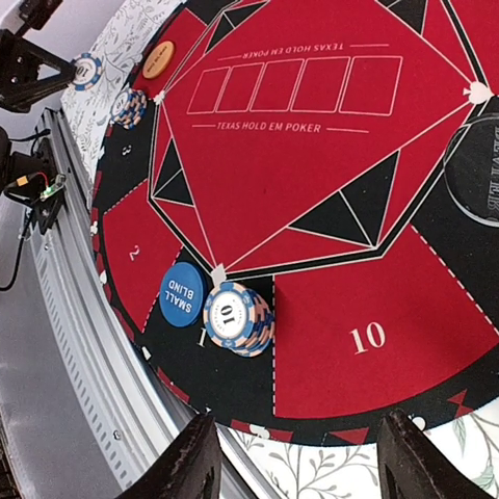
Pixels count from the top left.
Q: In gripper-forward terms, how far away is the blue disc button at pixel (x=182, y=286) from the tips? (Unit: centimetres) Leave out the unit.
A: 15.2
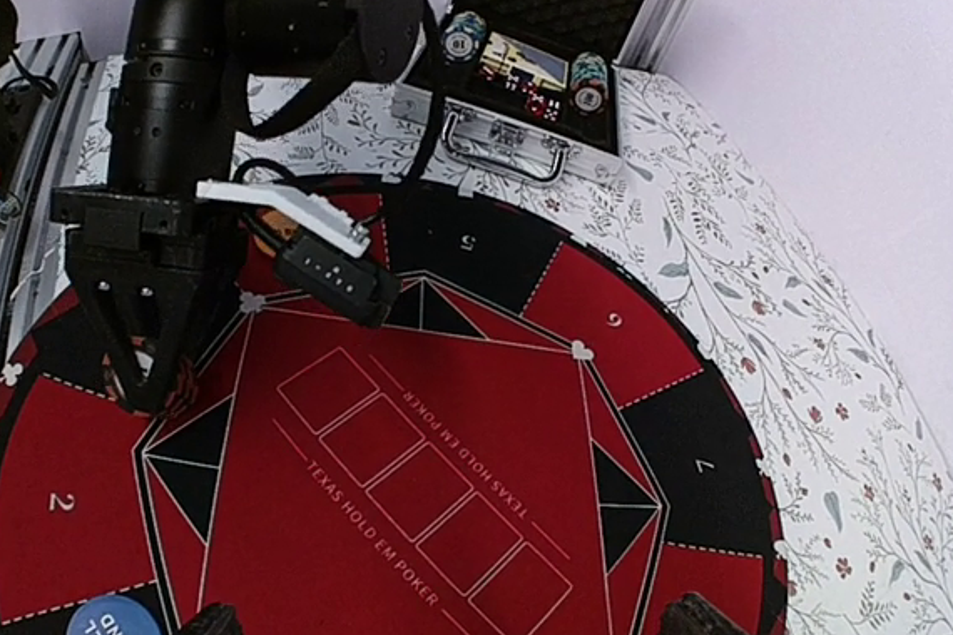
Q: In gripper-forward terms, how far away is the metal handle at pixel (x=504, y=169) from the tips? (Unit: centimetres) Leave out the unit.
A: 40.5
